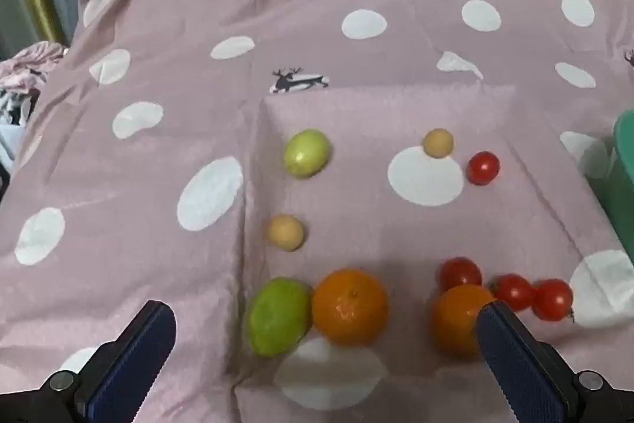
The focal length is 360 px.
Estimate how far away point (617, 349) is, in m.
0.159
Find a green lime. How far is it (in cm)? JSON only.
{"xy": [276, 323], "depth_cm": 19.8}
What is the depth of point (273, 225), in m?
0.256
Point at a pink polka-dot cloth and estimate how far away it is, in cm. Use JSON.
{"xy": [360, 103], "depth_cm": 34.7}
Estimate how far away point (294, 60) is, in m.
0.461
